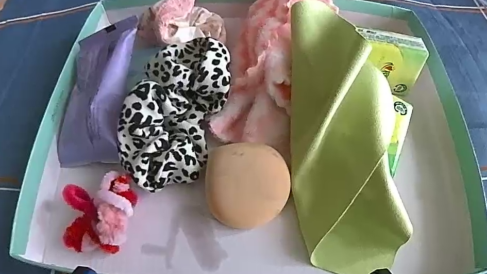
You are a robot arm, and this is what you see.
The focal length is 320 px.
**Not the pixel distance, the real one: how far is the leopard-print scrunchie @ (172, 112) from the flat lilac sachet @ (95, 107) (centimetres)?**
4.9 centimetres

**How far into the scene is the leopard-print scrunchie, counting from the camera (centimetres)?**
17.9 centimetres

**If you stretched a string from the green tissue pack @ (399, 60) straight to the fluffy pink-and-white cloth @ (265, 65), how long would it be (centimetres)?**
9.4 centimetres

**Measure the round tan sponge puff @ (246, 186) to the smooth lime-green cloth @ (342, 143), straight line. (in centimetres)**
5.7 centimetres

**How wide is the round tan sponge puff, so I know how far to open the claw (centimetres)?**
4.7 centimetres

